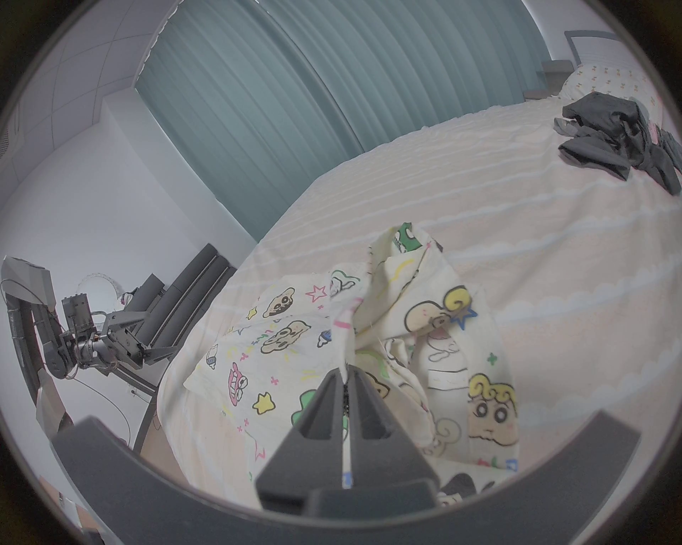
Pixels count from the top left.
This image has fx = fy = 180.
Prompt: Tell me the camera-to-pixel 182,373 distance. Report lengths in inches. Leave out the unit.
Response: 12.2

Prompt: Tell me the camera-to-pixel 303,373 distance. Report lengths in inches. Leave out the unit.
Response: 4.8

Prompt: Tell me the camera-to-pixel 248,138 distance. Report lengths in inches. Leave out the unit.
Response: 51.5

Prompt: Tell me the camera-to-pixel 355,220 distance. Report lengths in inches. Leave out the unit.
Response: 14.5

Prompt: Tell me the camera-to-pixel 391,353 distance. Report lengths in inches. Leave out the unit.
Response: 4.3

